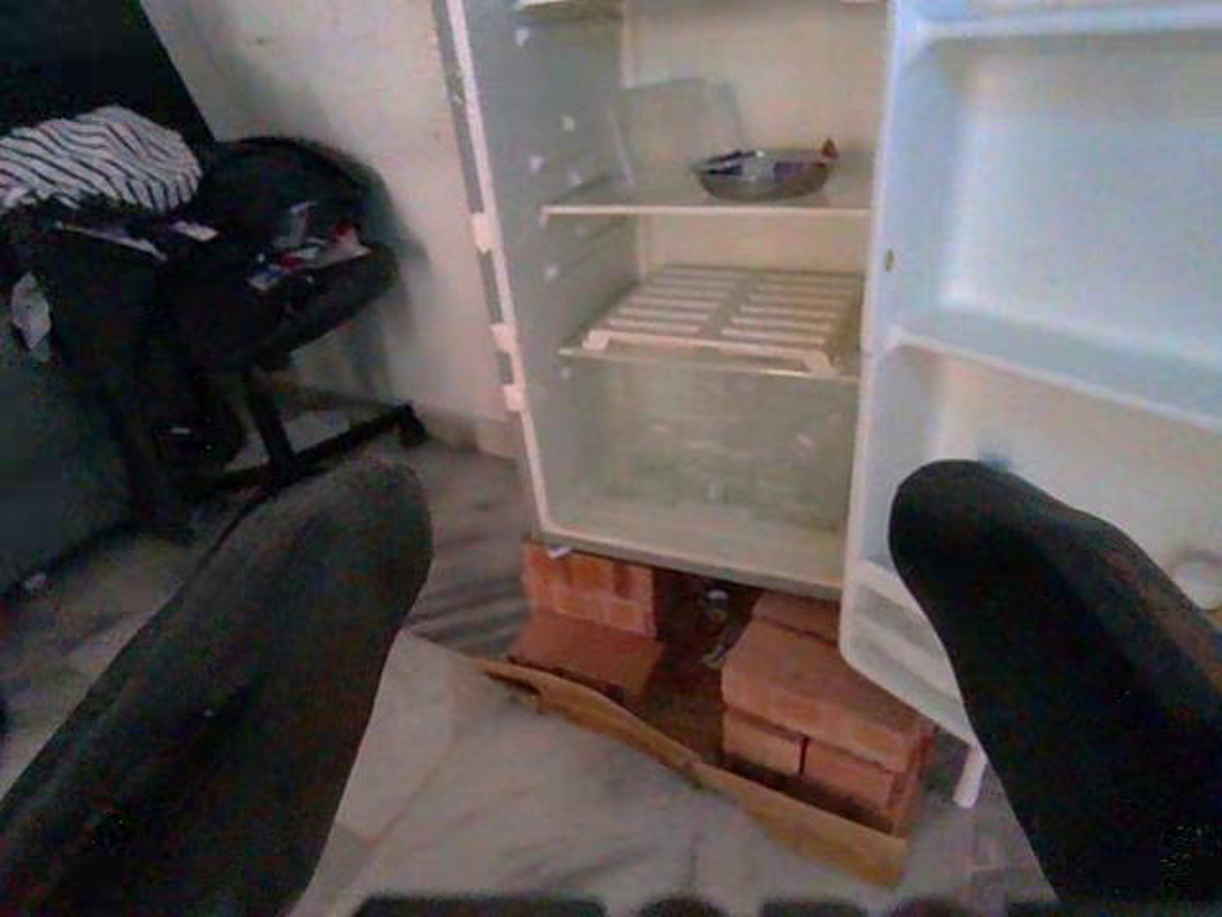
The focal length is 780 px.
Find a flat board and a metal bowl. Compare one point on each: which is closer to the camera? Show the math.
Flat board: at (652, 736), depth ≈ 95.8 cm
Metal bowl: at (764, 176), depth ≈ 78.3 cm
Depths: 78.3 < 95.8
Closer to the camera: metal bowl
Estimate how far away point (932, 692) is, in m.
0.67
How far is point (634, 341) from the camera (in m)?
0.91
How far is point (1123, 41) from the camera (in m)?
0.42
